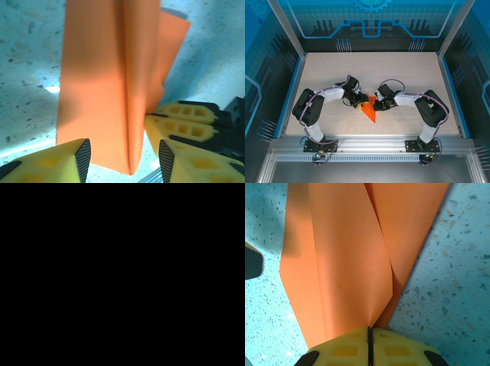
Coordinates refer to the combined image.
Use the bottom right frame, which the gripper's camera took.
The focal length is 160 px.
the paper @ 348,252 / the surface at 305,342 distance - 4 inches.
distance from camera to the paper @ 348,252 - 3 inches.
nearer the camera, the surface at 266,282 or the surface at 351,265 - The surface at 351,265.
